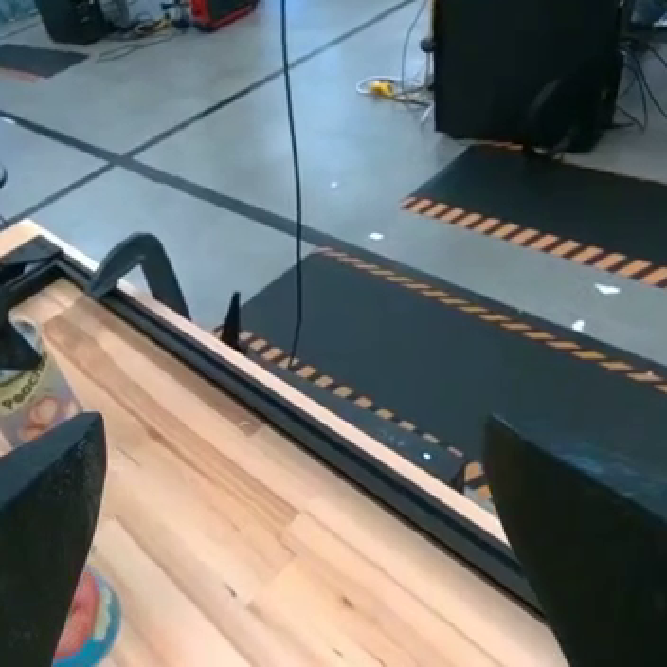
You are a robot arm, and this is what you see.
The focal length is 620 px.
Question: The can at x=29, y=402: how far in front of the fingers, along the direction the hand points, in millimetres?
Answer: 324 millimetres

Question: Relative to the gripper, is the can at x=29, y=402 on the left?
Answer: yep

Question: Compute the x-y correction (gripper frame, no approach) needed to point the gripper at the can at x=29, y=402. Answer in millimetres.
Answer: left 175 millimetres / down 161 millimetres

